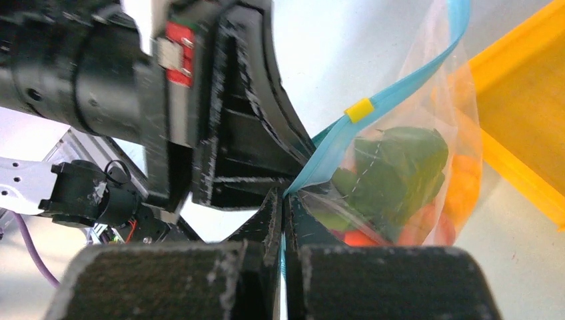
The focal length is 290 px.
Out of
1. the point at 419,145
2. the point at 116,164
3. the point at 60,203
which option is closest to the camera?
the point at 419,145

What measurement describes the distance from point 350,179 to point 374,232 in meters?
0.03

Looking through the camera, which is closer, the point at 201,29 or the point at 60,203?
the point at 201,29

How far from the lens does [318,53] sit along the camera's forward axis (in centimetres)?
48.4

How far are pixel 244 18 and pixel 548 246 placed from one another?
37.2 cm

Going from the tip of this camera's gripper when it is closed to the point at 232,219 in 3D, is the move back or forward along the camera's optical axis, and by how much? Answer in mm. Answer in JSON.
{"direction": "forward", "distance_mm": 283}

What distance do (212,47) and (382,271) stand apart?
0.09 m

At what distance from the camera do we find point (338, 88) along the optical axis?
44.7 cm

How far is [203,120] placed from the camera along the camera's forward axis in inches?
4.50

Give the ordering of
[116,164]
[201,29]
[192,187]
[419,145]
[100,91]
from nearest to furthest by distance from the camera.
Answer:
[201,29] < [100,91] < [192,187] < [419,145] < [116,164]

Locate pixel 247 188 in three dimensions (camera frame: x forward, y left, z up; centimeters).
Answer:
(15.5, 2.0, -1.5)

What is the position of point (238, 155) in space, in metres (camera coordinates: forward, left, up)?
(0.148, 0.024, 0.003)

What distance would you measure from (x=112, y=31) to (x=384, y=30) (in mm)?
438

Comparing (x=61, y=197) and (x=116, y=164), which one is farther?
(x=116, y=164)

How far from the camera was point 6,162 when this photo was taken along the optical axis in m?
0.34

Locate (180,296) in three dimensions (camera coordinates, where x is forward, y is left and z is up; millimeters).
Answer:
(31, 11, -15)

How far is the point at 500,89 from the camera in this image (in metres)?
0.36

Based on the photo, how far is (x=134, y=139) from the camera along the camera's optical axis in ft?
0.43

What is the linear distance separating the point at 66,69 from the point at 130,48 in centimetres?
2.6

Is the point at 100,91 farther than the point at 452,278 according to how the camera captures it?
Yes

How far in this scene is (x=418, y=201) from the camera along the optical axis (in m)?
0.17

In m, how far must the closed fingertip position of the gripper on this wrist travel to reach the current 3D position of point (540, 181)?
0.26

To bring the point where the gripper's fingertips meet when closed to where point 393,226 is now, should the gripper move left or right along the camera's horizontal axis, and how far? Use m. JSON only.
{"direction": "right", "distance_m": 0.061}

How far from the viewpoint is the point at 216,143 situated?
0.422ft

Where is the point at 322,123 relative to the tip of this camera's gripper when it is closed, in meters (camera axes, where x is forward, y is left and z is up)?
(0.286, -0.057, 0.075)

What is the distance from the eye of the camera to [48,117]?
13.2 centimetres

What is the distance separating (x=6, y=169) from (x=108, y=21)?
1.112 feet
